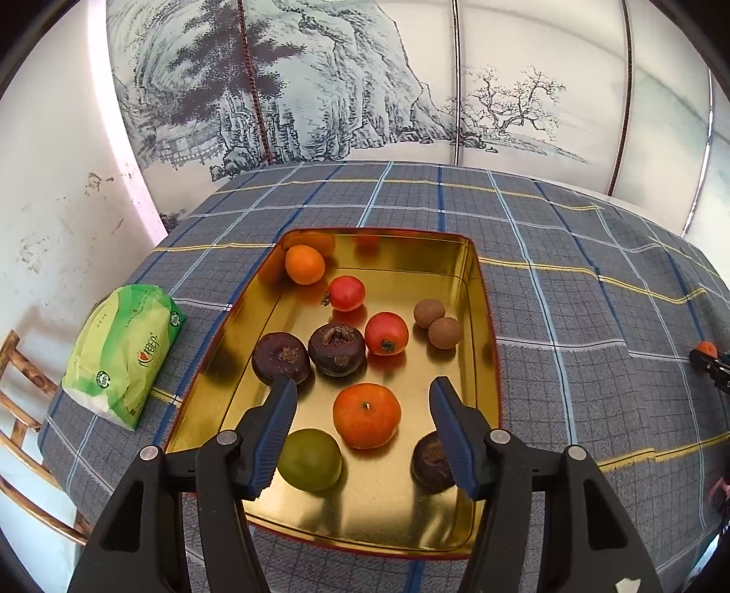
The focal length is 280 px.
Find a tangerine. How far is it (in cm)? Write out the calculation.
Location: (366, 414)
Opposite edges: (333, 423), (401, 409)
Apparent size = sqrt((401 - 333)**2 + (423 - 409)**2) = 69 px
True size ~ 3.9 cm
Depth = focal length * true size / apparent size = 280 * 3.9 / 69 = 15.8 cm
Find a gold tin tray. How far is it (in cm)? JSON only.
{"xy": [475, 283], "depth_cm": 20.8}
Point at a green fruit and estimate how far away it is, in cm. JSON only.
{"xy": [310, 460], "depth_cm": 12.9}
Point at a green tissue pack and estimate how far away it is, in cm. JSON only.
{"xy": [123, 351], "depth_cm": 17.3}
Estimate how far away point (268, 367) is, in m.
0.18
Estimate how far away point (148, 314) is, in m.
0.20
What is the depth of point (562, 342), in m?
0.20
